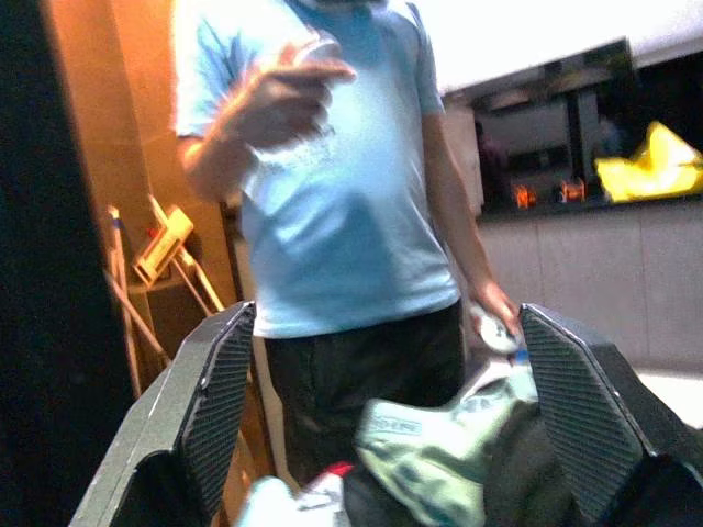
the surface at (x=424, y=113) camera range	0.788 metres
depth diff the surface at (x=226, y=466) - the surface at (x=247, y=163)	-0.493 metres
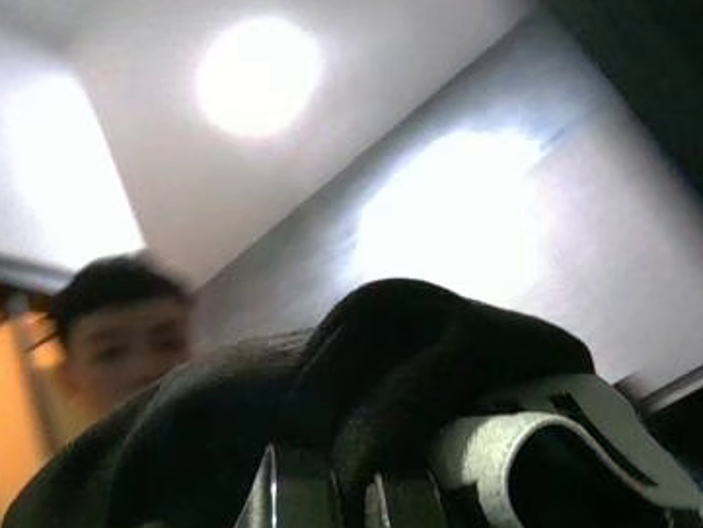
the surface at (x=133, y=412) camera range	0.135 metres
